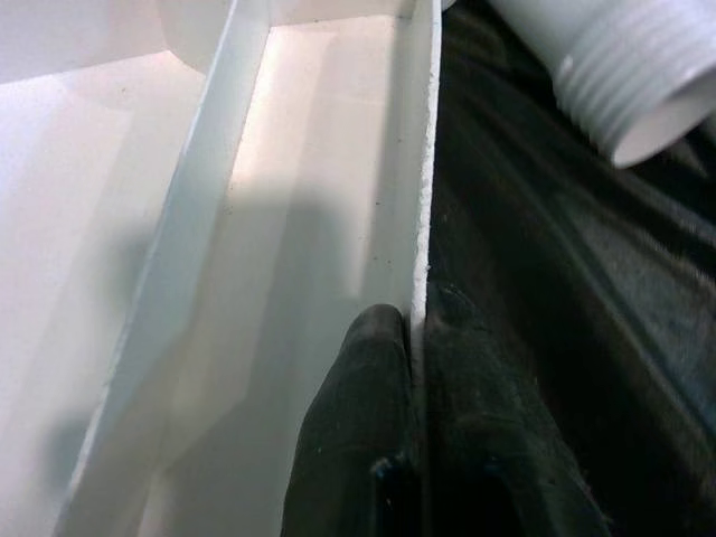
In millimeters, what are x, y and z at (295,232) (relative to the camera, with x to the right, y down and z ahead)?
(-23, -13, 159)

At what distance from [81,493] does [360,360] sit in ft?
0.216

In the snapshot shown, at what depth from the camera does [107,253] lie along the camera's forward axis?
0.559 ft

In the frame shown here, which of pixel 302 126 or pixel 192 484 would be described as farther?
pixel 302 126

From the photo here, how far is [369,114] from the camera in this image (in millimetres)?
181

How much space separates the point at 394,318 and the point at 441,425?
0.023m

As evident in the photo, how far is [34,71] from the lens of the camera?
20.7cm

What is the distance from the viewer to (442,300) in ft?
0.267

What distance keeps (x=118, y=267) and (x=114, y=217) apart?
0.024m

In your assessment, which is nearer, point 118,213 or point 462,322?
point 462,322

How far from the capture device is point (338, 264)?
0.495ft

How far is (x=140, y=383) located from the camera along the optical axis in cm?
11.4

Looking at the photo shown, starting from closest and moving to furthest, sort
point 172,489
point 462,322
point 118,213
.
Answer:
1. point 462,322
2. point 172,489
3. point 118,213

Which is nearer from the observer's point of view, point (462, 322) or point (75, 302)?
point (462, 322)

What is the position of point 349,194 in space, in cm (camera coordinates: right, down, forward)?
(-0.4, -2.7, 16.4)

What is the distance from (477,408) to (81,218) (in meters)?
0.177

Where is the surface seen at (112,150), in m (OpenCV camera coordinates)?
(-0.107, -0.051, 0.194)

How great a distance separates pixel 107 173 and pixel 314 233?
99mm

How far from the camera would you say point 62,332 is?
156 millimetres

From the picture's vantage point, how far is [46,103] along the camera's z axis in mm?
204

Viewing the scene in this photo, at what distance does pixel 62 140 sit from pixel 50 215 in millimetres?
39

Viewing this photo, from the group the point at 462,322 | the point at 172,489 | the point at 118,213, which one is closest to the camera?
the point at 462,322

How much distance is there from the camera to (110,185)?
0.186 metres
